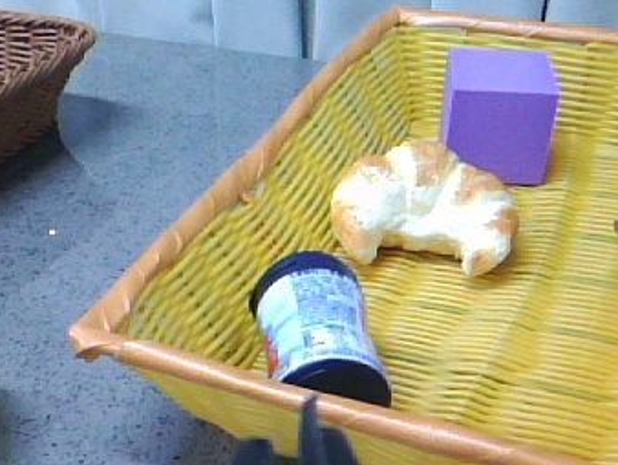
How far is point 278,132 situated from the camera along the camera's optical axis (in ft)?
1.61

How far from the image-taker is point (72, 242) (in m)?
0.51

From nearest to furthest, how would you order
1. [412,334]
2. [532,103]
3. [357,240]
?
[412,334] < [357,240] < [532,103]

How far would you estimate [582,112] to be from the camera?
1.938 feet

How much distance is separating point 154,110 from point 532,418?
0.40m

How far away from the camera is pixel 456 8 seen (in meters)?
0.73

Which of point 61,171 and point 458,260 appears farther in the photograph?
point 61,171

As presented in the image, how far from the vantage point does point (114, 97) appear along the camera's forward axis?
2.283ft

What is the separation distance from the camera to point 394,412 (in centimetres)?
29.4

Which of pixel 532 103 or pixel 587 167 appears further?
pixel 587 167

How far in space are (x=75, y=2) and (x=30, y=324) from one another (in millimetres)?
494

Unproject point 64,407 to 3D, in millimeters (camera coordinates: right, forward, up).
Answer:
(-106, 386, -76)

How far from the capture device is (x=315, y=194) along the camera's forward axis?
494 mm

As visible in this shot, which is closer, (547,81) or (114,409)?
(114,409)

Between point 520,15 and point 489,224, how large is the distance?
31.0cm

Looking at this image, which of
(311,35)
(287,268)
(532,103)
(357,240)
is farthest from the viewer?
(311,35)

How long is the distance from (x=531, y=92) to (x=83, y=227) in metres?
0.27

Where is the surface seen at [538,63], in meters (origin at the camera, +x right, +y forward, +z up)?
(0.137, 0.547, 0.101)

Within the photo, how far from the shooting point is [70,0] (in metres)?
0.85

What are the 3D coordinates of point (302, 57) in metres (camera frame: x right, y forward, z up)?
(-0.006, 0.786, 0.151)

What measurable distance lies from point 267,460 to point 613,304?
15.01 inches

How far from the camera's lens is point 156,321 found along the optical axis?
35.7cm

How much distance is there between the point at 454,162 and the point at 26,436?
25.6 centimetres
